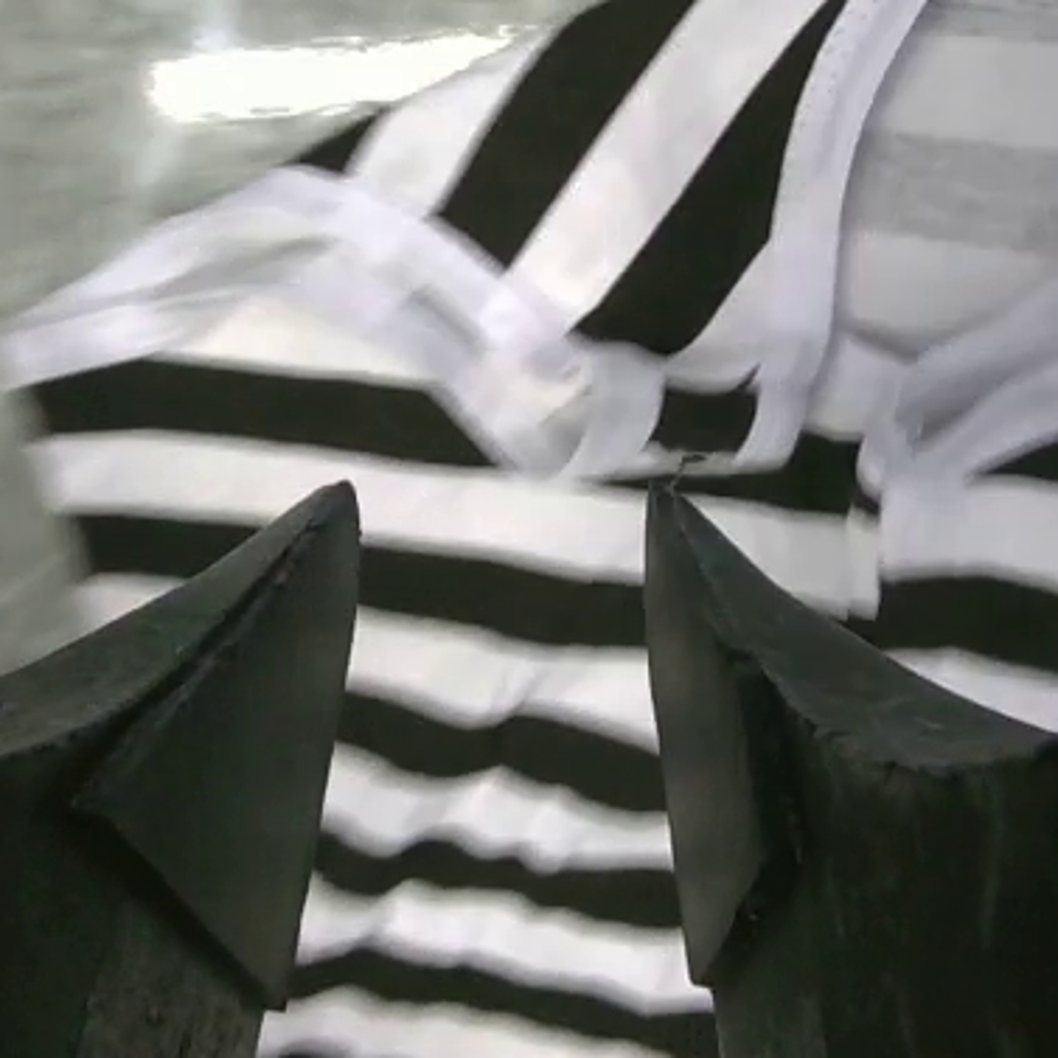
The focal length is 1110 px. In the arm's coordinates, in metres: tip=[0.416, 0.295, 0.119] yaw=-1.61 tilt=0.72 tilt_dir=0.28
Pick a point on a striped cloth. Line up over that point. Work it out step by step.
Striped cloth: pixel (958, 217)
Where the gripper would land: (626, 386)
Error right in the picture ≈ 0.064 m
Error up in the picture ≈ 0.037 m
Picture right, in the arm's axes = (cos(yaw), sin(yaw)) = (cos(-1.61), sin(-1.61)) = (-0.039, -0.999)
Picture up, in the arm's axes = (-sin(yaw), cos(yaw)) = (0.999, -0.039)
Move = error right × picture right + error up × picture up = 0.064 × (-0.039, -0.999) + 0.037 × (0.999, -0.039) = (0.034, -0.065) m
New position = tip + move = (0.416, 0.295) + (0.034, -0.065) = (0.450, 0.230) m
Length of the move = √(0.034² + (-0.065)²) = 0.073 m
Lined up to begin with (within 0.02 m)? 0.073 ≥ 0.02, so no
